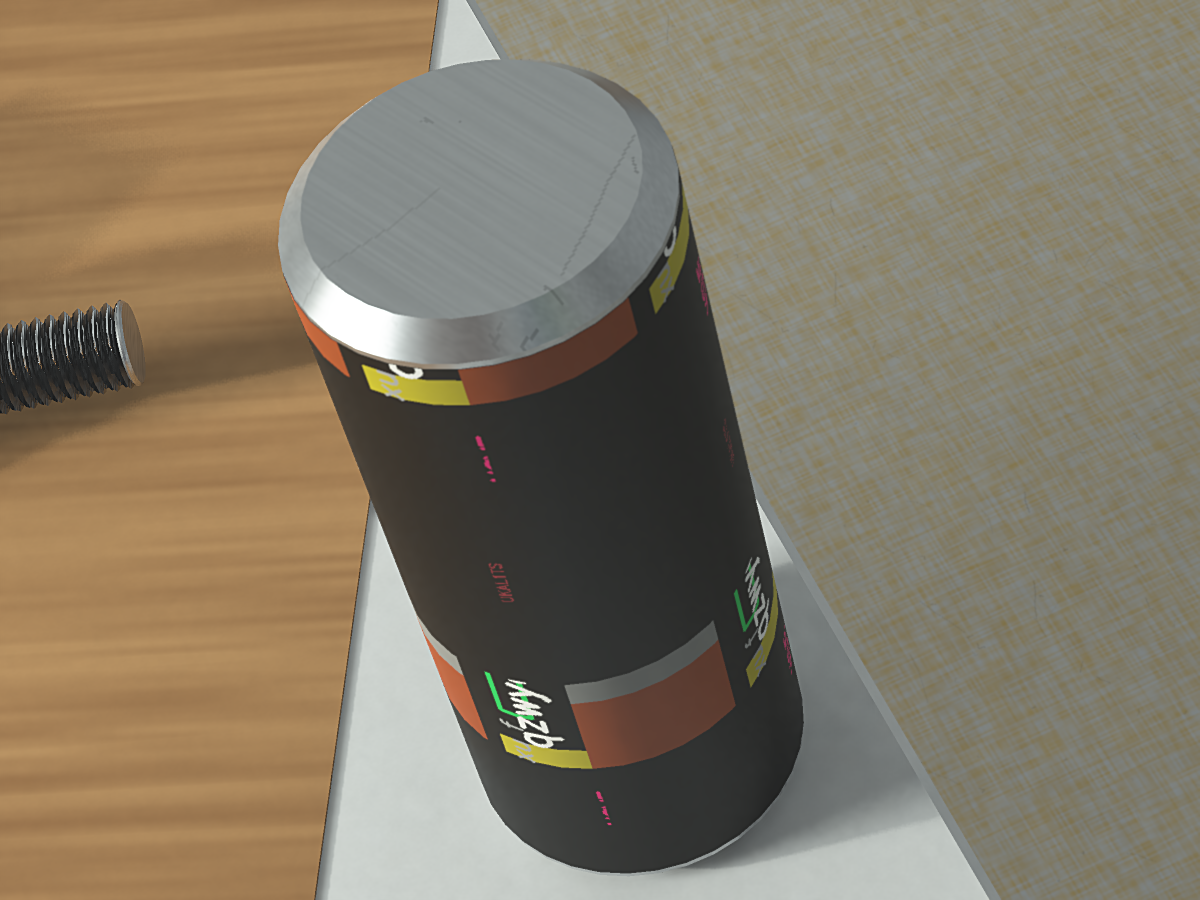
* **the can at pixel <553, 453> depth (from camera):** 405 millimeters
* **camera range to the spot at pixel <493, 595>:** 430 millimeters
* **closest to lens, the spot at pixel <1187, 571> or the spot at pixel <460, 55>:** the spot at pixel <460, 55>
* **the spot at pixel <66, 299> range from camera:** 590 millimeters
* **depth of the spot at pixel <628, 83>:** 1950 millimeters
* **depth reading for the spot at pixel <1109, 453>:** 1708 millimeters
